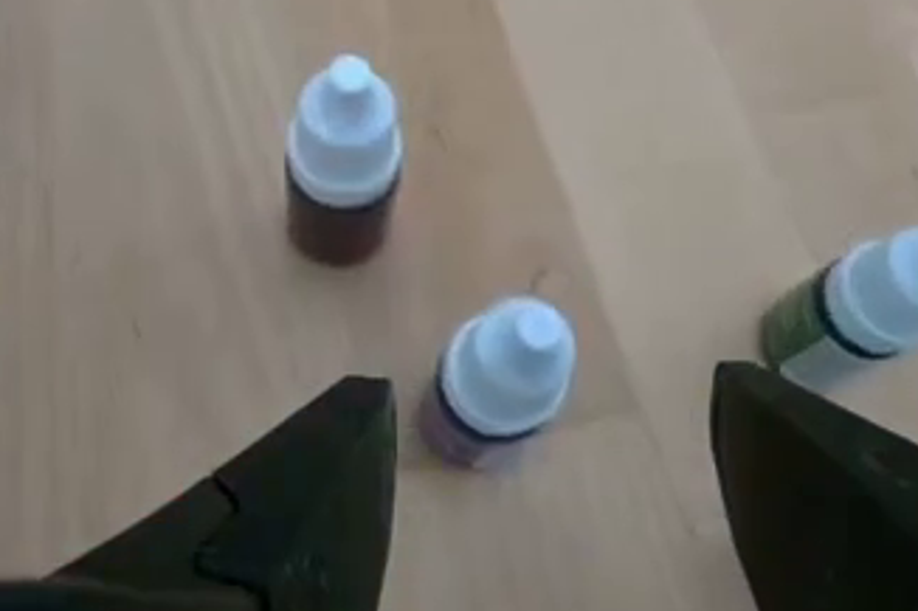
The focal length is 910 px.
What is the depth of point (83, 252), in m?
0.155
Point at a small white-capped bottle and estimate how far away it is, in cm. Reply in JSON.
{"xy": [874, 305], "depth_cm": 14.1}
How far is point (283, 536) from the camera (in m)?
0.063
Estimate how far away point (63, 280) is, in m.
0.153
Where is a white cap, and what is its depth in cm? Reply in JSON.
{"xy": [342, 128], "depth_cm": 12.9}
